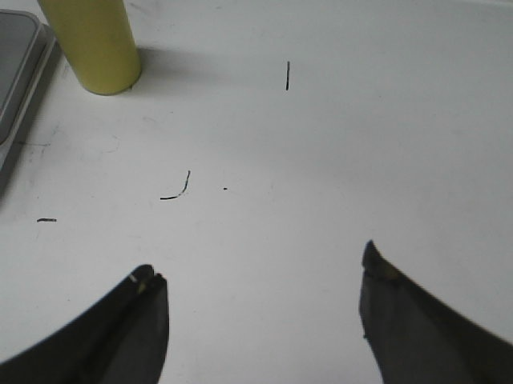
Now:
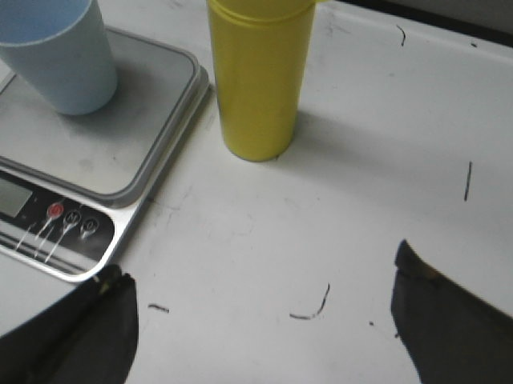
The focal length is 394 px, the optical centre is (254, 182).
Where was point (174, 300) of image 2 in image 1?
[59, 212]
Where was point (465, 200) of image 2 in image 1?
[287, 90]
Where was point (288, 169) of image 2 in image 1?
[142, 94]
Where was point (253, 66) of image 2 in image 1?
out of view
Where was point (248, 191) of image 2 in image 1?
[110, 118]
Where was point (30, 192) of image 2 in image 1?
out of view
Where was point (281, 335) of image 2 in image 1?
[156, 215]
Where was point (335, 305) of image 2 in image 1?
[196, 183]
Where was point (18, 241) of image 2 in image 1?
out of view
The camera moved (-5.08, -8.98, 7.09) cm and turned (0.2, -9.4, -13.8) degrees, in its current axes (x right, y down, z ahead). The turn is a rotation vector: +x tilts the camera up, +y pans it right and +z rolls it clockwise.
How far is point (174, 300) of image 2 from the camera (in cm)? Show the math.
In image 1: (59, 212)
Lens distortion: small
Without the rotation = (59, 212) rotated by (-0.2, 9.4, 13.8) degrees = (132, 174)
Parallax in y = 174 - 300 = -126 px
Pixels from centre = 174 - 182 = -8 px
Depth = (focal length · move down - pixels from centre · move ahead) / parallax = (394 · (-8.98) - (-8) · 7.09) / (-126) = (-3538.12 - (-56.72)) / (-126) = -3481.4 / (-126) = 27.6 cm
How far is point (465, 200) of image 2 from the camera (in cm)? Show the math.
In image 1: (287, 90)
Lens distortion: small
Without the rotation = (287, 90) rotated by (-0.2, 9.4, 13.8) degrees = (375, 107)
Parallax in y = 107 - 200 = -93 px
Pixels from centre = 107 - 182 = -75 px
Depth = (focal length · move down - pixels from centre · move ahead) / parallax = (394 · (-8.98) - (-75) · 7.09) / (-93) = (-3538.12 - (-531.75)) / (-93) = -3006.37 / (-93) = 32.3 cm
